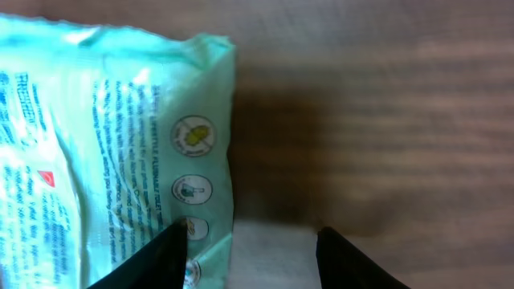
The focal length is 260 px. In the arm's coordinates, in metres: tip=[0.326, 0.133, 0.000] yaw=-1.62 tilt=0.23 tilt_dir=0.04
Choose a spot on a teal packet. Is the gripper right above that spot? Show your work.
Teal packet: pixel (116, 92)
Going straight down, the gripper lands at: (254, 225)
Offset right in the image ≈ -0.047 m
Offset up in the image ≈ 0.052 m
Image right, in the arm's axes = (cos(yaw), sin(yaw)) = (cos(-1.62), sin(-1.62)) = (-0.049, -0.999)
Image up, in the arm's axes = (-sin(yaw), cos(yaw)) = (0.999, -0.049)
Move = offset right * image right + offset up * image up = -0.047 * (-0.049, -0.999) + 0.052 * (0.999, -0.049) = (0.054, 0.044) m
New position = tip + move = (0.326, 0.133) + (0.054, 0.044) = (0.380, 0.177) m
Length of the move = sqrt(0.054^2 + 0.044^2) = 0.070 m
Lined up (within 0.02 m)? 0.070 >= 0.02, so no
